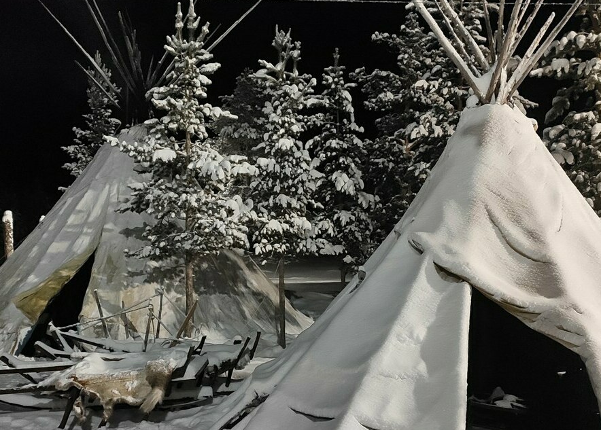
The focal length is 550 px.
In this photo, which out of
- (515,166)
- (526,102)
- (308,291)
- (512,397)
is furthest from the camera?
(308,291)

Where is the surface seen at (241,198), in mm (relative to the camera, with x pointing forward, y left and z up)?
(15769, 1743, 491)

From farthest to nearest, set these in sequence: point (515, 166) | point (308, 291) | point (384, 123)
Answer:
point (308, 291), point (384, 123), point (515, 166)

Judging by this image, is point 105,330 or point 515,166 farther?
point 105,330

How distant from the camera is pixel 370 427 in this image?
18.3ft

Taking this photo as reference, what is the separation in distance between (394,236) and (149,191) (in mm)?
8931

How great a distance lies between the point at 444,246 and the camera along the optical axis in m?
6.49

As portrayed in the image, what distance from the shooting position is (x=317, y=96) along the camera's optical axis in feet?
62.4

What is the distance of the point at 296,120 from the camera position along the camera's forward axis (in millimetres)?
18301

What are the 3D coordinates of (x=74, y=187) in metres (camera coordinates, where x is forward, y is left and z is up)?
(16.83, 7.16, 0.89)

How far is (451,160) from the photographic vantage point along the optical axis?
7.72 metres

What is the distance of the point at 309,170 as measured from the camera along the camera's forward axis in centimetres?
1803

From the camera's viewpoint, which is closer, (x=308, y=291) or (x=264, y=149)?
(x=264, y=149)

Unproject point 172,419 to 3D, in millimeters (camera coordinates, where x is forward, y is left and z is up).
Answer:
(8159, 1971, -3142)

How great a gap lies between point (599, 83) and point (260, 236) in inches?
388

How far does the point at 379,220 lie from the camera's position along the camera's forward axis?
65.3 feet

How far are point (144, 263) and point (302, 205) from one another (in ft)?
18.1

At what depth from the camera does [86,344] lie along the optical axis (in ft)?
35.7

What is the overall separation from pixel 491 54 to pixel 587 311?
13.9 feet

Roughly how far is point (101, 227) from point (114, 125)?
16.9 m

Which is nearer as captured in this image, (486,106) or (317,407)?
(317,407)

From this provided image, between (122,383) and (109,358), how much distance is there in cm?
137

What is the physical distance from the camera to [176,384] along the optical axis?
335 inches
